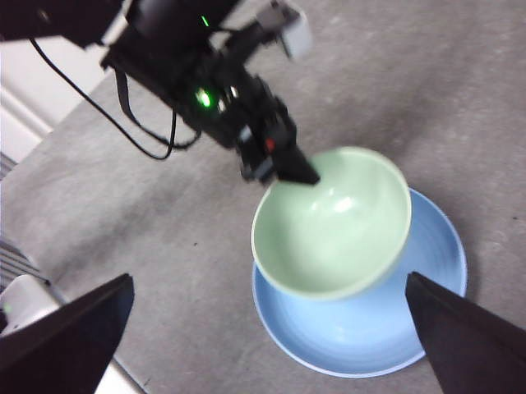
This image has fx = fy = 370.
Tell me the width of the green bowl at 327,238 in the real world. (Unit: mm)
approximately 139mm
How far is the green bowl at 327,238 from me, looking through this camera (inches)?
approximately 13.4in
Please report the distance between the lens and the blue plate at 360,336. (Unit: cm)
approximately 33.8cm
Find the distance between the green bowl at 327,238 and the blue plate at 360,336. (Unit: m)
approximately 0.093m
